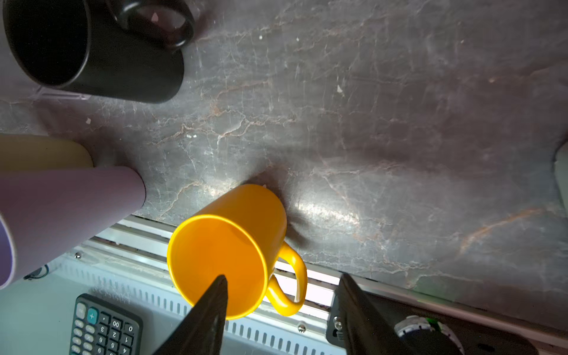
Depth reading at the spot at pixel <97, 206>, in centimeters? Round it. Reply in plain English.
The distance from the camera to the spot at pixel <97, 206> is 21 cm.
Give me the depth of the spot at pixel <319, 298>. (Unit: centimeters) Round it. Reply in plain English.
The camera sees the spot at pixel <319, 298> at a depth of 24 cm.
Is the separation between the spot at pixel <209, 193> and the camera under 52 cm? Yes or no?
Yes.
